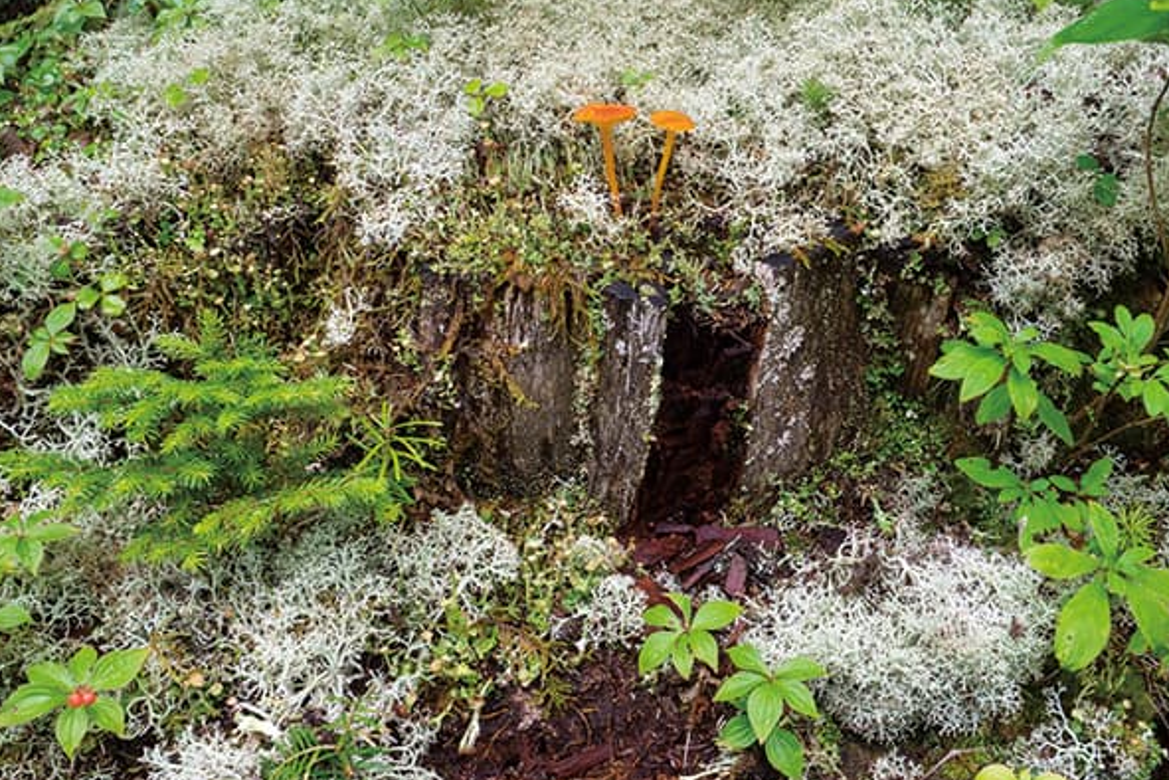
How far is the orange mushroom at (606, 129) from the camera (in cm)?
46.7
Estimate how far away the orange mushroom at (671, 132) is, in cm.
46.3
